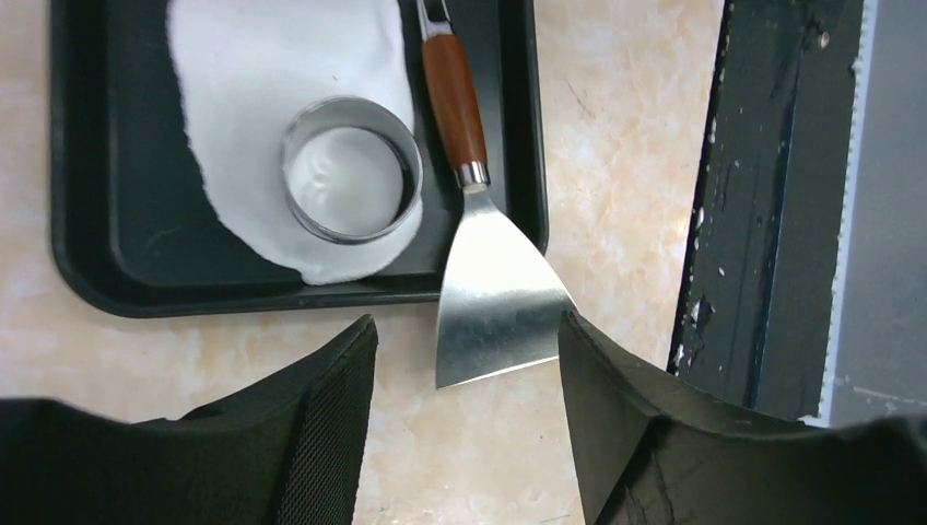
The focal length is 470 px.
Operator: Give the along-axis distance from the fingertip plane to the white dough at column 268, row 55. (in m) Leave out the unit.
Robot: 0.17
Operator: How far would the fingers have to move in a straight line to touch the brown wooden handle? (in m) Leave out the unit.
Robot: 0.16
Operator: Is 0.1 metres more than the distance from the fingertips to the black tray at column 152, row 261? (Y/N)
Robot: N
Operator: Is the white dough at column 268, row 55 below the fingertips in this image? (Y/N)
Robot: N
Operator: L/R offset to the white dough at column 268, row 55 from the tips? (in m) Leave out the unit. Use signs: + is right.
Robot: -0.11
